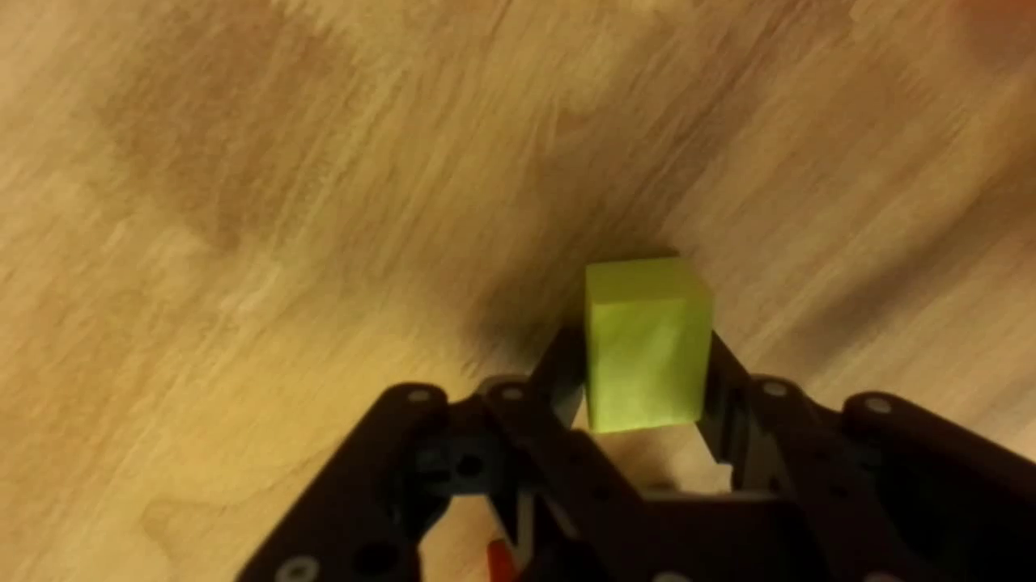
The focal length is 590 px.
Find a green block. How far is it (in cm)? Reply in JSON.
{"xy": [649, 297], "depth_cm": 13.4}
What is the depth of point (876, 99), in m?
0.151
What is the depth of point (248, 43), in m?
0.127
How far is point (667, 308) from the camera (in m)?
0.133
